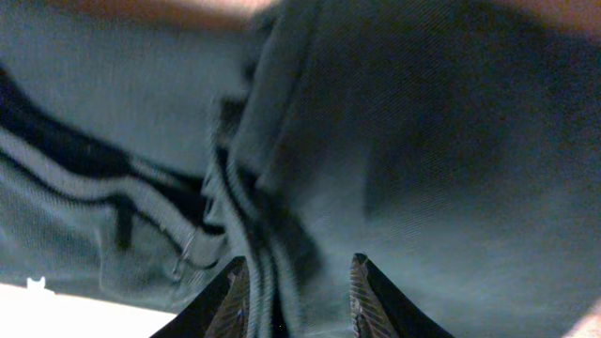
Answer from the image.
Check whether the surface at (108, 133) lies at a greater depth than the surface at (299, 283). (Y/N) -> N
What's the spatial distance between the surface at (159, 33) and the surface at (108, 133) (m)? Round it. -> about 0.05 m
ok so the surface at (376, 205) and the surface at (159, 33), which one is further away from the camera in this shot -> the surface at (376, 205)
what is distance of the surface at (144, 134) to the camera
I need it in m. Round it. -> about 0.12 m
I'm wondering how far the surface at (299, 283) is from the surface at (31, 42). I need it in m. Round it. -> about 0.14 m
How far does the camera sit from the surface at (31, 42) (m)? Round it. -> about 0.10 m
